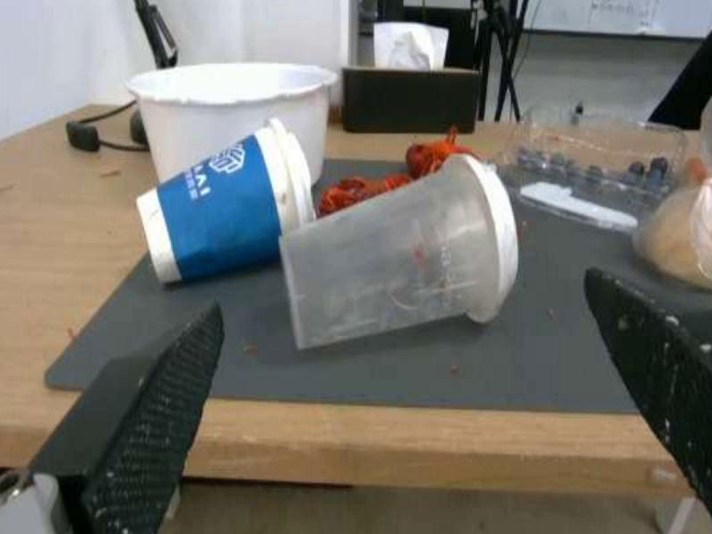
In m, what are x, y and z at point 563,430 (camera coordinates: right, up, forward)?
(0.116, -0.069, 0.241)

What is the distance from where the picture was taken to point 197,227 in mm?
330

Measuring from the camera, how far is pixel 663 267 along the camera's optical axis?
0.368 metres

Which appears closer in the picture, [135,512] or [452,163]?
[135,512]

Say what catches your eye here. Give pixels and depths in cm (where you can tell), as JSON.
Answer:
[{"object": "blue cup", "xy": [221, 207], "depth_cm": 33.2}, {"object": "white-lidded clear cup", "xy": [401, 252]}]

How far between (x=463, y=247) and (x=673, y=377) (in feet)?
0.617

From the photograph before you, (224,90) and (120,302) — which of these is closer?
(120,302)

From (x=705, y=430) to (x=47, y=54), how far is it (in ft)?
3.333

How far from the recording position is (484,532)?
3.666 feet

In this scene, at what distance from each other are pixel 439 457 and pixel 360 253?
0.099 metres

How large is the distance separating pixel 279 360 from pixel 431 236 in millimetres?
114

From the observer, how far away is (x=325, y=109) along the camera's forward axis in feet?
1.606

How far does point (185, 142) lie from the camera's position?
424 mm

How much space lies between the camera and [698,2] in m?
2.279

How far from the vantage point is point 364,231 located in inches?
10.75

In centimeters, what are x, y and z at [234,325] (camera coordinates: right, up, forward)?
(-8.6, -3.1, 31.1)

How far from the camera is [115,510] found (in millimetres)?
72

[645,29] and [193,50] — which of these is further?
[645,29]
